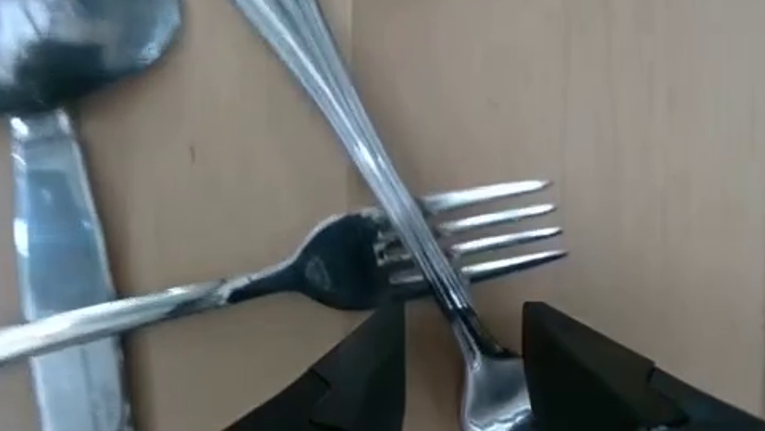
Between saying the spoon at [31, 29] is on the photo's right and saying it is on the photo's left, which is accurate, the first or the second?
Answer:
the second
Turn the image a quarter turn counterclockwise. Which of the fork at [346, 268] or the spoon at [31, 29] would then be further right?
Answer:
the fork
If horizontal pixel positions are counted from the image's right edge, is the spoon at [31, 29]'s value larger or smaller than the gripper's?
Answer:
larger
